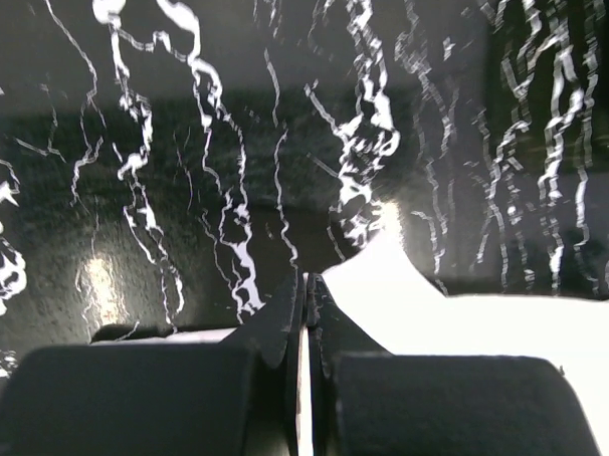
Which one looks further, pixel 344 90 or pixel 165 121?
pixel 344 90

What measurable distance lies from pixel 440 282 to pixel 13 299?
0.333 metres

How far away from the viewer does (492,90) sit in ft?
1.156

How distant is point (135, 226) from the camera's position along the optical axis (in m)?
0.274

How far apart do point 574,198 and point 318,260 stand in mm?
288

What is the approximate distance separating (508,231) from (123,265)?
0.343m

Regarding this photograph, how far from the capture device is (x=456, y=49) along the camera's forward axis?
1.101ft

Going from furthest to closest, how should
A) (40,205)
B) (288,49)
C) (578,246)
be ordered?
(578,246)
(288,49)
(40,205)

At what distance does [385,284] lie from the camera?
339 mm

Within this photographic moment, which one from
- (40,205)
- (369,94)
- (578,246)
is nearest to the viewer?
(40,205)

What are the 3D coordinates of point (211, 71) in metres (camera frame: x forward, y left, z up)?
(0.277, 0.065, 0.110)

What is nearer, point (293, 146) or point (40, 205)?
point (40, 205)

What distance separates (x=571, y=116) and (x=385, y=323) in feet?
0.924

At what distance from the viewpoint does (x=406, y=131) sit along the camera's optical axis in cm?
33.0

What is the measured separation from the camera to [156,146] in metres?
0.272

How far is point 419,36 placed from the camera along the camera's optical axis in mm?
323

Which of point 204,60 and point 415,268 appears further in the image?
point 415,268

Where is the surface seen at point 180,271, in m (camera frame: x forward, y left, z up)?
(0.287, 0.090, -0.032)

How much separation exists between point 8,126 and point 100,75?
64 millimetres

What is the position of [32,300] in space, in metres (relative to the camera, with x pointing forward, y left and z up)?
(0.260, 0.180, -0.048)

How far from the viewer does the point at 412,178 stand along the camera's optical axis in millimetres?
337

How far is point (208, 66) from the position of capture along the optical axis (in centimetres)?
27.6

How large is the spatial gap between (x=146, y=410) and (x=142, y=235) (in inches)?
10.48
